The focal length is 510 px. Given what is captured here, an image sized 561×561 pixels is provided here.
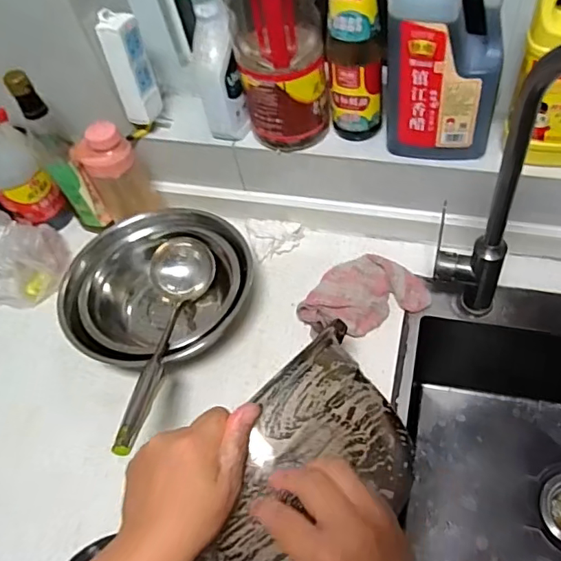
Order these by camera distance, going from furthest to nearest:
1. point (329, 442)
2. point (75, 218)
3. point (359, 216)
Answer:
1. point (75, 218)
2. point (359, 216)
3. point (329, 442)

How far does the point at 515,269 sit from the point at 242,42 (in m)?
0.49

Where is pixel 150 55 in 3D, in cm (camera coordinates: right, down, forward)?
(-17.7, -32.2, 79.6)

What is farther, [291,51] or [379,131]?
[379,131]

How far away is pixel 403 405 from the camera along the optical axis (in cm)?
62.5

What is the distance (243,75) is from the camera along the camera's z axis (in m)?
0.67

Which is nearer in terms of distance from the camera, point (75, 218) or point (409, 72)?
point (409, 72)

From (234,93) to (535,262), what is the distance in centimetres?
49.5

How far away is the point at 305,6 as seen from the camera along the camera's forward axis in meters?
0.61

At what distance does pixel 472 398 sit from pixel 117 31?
72.5 cm

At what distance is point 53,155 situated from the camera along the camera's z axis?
30.52 inches

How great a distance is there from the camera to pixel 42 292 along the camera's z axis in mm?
791

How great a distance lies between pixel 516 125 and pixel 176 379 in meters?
0.50

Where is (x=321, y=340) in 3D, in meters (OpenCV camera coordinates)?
(0.040, 0.055, 0.448)

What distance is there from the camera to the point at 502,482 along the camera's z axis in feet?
2.37

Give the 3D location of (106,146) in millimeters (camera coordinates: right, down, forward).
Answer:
(-214, -170, 711)

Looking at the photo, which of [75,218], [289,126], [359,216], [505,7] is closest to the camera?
[505,7]

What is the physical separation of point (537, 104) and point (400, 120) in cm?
22.7

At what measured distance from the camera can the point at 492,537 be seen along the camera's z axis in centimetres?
67.9

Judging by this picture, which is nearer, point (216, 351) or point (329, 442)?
point (329, 442)

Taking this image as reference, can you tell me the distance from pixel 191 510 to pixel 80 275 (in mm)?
472

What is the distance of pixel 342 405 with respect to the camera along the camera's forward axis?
0.41 meters

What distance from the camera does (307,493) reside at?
1.046 ft
